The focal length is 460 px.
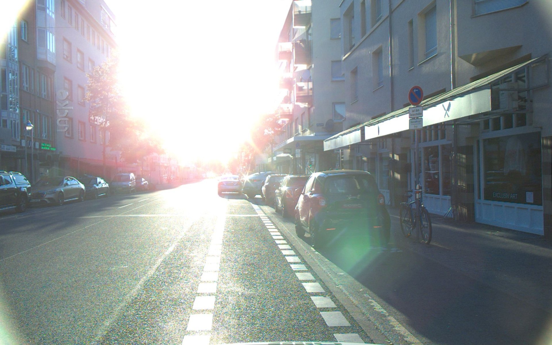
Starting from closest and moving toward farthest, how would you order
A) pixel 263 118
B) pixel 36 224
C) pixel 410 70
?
pixel 36 224 → pixel 410 70 → pixel 263 118

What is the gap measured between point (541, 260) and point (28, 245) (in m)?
9.97

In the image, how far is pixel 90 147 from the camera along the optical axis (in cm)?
4455

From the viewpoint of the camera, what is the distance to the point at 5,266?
25.3 feet

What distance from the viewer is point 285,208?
1598 cm

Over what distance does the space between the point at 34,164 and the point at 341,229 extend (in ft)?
93.9

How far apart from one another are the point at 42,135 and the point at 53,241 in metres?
25.8

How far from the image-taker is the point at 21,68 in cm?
3014

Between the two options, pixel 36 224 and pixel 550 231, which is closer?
pixel 550 231

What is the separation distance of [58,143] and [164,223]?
2592 centimetres

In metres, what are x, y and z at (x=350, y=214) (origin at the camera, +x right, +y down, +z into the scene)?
(1.44, 0.88, 9.54)

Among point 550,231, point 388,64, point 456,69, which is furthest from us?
point 388,64

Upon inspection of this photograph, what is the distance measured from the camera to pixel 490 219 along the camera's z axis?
12174 millimetres

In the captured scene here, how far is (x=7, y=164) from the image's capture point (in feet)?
92.1

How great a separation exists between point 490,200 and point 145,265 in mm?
8843

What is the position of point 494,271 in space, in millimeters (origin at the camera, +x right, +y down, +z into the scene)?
(3275, 1492, 7111)

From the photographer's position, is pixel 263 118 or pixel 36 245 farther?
pixel 263 118

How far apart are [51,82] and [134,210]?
21.0 meters

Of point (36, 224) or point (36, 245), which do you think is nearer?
point (36, 245)

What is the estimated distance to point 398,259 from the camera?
8208 millimetres

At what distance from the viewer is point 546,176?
9531mm

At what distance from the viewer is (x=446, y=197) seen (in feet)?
48.1

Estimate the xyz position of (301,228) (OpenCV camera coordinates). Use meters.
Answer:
(0.50, 1.37, 11.30)
